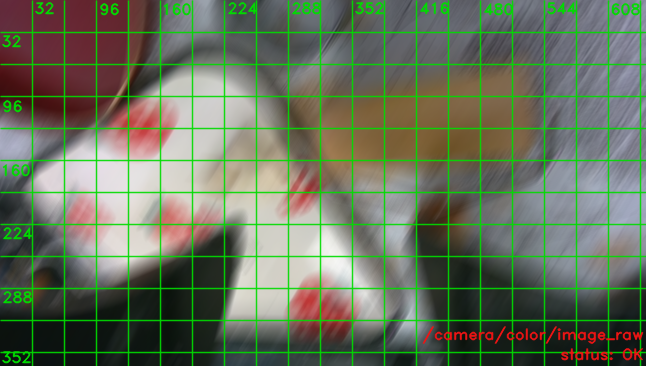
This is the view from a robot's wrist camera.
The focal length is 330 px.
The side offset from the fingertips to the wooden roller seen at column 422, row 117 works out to 0.041 metres to the right.
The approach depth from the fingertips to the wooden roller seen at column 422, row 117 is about 0.029 metres.
